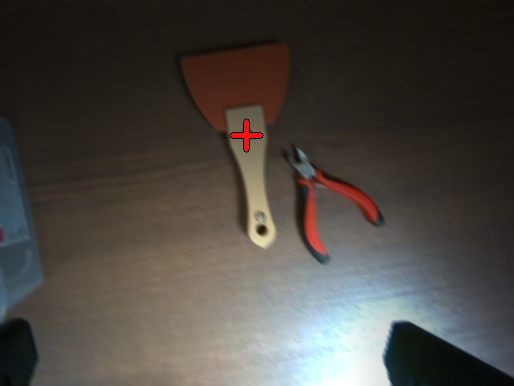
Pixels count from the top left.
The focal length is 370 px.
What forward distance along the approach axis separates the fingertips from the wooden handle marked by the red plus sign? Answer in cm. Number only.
26.2
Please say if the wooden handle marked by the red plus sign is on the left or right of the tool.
right
